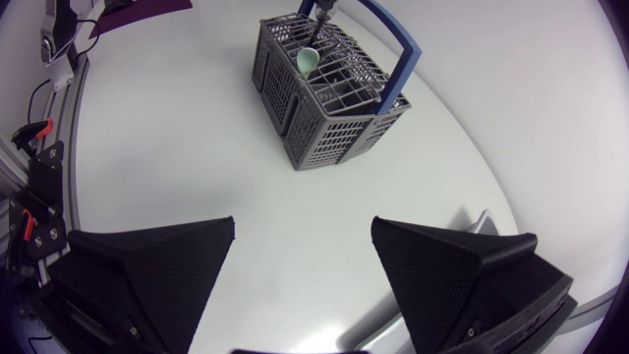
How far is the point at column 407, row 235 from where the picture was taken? 2.8 inches
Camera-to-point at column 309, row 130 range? 9.7 inches
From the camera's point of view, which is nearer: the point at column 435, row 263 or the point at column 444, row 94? The point at column 435, row 263
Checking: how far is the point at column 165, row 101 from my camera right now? 12.0 inches
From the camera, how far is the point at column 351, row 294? 9.6 inches
